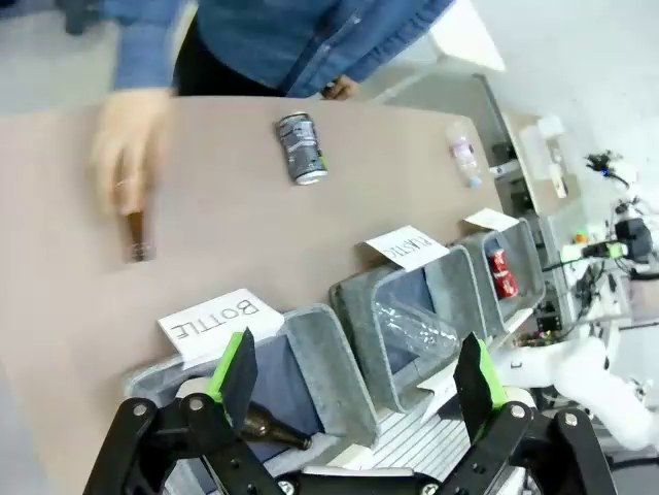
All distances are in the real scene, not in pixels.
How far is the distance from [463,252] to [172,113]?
22.62 inches

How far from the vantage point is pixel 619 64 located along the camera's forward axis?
226.0cm

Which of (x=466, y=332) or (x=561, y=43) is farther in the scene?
(x=561, y=43)

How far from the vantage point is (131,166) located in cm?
35.6

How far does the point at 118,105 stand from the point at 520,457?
0.456m

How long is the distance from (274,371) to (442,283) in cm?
40.2

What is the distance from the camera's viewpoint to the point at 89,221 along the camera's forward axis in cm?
40.7

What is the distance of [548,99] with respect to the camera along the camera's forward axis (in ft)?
9.513

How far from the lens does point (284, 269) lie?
22.37 inches

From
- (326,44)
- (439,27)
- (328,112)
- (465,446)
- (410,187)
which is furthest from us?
(439,27)

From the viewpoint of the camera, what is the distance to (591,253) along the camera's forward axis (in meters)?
0.659

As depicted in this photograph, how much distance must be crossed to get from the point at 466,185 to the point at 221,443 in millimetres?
965

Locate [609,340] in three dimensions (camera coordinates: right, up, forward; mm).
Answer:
(1927, -603, 2026)

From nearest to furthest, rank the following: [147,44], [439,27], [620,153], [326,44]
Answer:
[147,44] → [326,44] → [439,27] → [620,153]

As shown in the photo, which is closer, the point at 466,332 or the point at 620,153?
the point at 466,332

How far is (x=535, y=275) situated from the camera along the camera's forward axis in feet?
2.999

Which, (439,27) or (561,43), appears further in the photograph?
(561,43)

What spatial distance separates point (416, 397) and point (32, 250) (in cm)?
61.4

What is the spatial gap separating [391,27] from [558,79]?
10.503 feet

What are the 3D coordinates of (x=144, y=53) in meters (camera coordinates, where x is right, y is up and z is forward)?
(-0.216, 0.233, 0.354)

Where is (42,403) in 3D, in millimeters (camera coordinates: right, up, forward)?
(-344, -180, 326)

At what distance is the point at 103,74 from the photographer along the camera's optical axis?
1162mm

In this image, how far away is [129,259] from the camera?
43.2 centimetres
